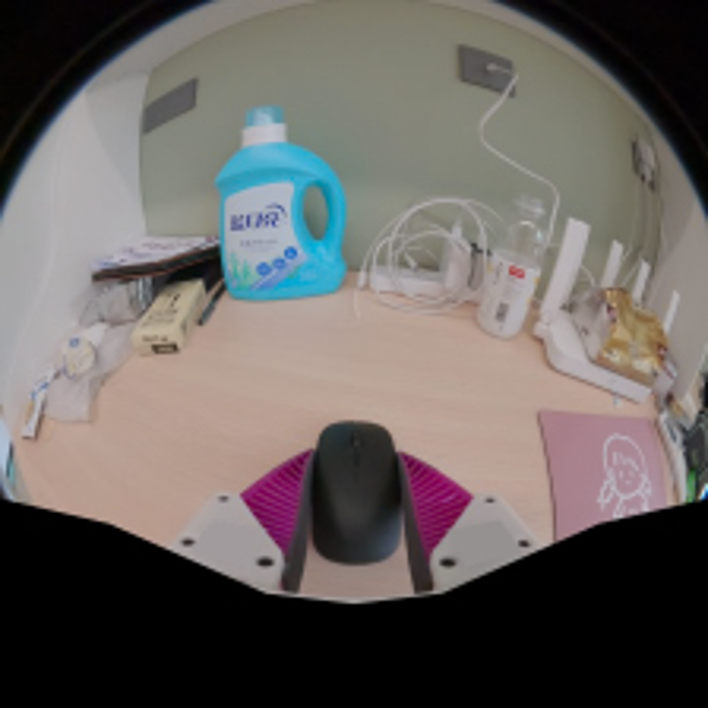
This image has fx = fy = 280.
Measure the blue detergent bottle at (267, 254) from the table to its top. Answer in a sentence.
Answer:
Its top is 24.3 cm up.
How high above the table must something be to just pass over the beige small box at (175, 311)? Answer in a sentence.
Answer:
Its top is 3.2 cm up.
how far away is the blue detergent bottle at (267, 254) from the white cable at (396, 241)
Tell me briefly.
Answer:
approx 20.2 cm
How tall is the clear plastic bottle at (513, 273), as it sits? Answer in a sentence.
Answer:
Its top is 17.3 cm up.
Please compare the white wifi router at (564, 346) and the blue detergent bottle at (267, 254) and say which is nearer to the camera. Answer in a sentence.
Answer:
The white wifi router is nearer the lens.
